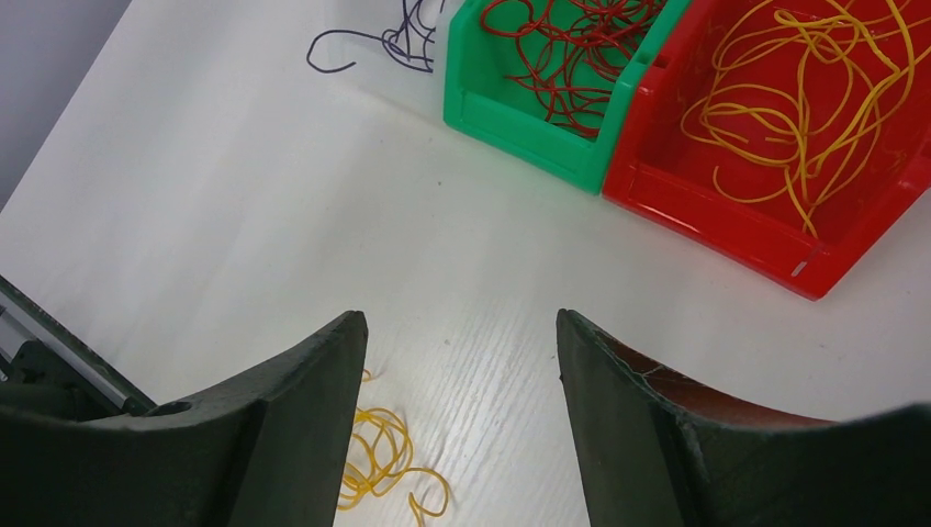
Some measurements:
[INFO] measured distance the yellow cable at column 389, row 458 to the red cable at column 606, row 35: 30 cm
